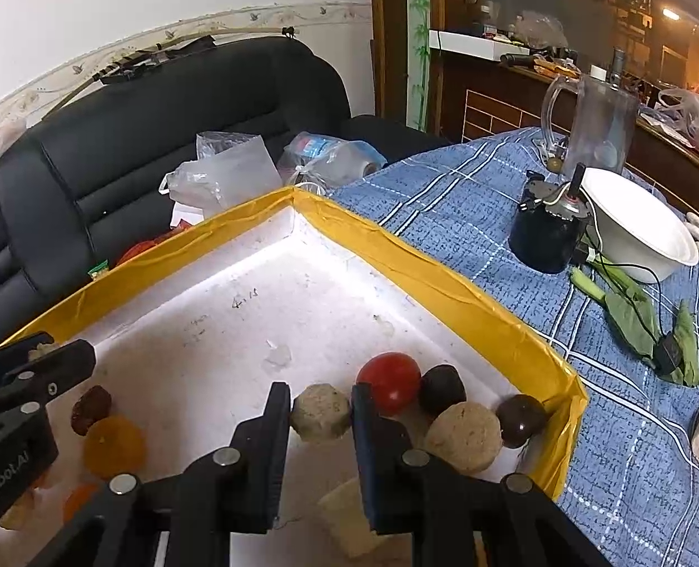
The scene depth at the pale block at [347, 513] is 105 millimeters.
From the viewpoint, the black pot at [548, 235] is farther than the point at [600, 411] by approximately 66 millimeters.
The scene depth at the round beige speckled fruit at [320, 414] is 105 millimeters.
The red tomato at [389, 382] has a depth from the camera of 146 millimeters.
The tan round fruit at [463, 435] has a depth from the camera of 125 millimeters.
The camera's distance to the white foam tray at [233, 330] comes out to 190 millimeters.
